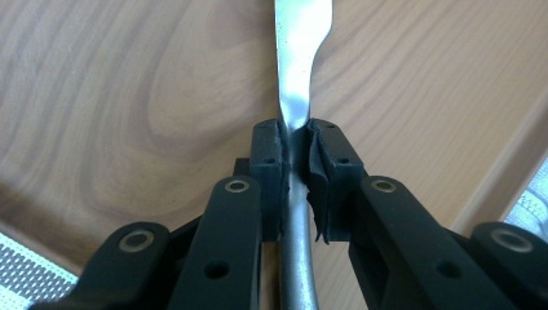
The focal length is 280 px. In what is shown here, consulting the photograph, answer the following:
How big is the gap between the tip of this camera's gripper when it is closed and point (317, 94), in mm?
29

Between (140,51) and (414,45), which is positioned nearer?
(140,51)

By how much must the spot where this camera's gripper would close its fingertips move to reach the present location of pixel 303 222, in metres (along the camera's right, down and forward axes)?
(0.000, 0.022, -0.013)

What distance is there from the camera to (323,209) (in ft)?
0.258

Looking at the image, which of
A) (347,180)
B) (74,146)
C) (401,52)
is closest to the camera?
(347,180)

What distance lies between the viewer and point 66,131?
0.094m

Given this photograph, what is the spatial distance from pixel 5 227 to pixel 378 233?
0.362 feet

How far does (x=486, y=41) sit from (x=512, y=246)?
123 millimetres

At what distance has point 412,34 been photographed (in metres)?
0.126

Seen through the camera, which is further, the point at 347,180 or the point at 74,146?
the point at 74,146

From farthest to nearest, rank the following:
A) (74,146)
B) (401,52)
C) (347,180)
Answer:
(401,52) → (74,146) → (347,180)

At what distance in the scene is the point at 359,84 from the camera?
4.79 inches

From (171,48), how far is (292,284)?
96 millimetres

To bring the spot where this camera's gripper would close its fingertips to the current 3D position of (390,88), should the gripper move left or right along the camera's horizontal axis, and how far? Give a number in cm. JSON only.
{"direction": "right", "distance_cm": 4.3}

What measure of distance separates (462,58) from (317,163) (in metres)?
0.105

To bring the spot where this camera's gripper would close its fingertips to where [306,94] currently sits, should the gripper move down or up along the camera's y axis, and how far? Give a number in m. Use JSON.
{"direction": "up", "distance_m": 0.023}

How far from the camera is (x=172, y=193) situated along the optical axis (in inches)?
4.14

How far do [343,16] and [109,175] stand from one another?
11.1 centimetres

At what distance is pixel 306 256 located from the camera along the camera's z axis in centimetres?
10.2

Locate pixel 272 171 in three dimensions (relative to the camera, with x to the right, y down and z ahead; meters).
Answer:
(-0.001, 0.004, 0.075)

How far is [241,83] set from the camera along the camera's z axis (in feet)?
0.357

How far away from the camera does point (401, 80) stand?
0.127 meters

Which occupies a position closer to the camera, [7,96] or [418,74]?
[7,96]

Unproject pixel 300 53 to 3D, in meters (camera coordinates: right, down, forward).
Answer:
(0.009, -0.034, 0.092)

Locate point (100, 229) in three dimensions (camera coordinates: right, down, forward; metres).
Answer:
(-0.062, 0.026, 0.099)

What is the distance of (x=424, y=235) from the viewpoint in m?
0.056
